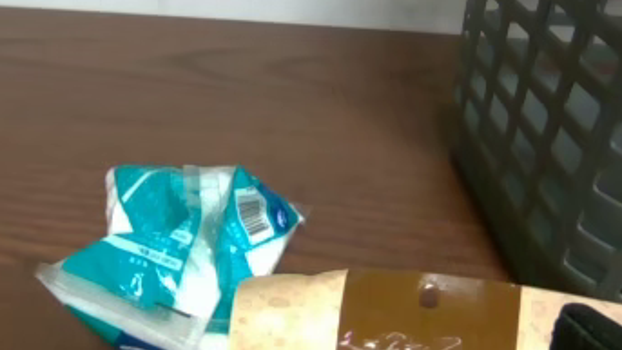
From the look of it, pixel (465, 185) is 42 cm from the camera.
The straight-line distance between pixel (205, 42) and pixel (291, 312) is 37 cm.
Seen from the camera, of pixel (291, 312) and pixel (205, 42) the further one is pixel (205, 42).
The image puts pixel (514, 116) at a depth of 34 cm.
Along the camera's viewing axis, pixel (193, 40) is 55 cm out.
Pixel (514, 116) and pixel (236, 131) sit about 19 cm from each other.
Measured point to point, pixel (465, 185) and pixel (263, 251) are 17 cm apart.
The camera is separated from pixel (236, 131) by 43 cm.
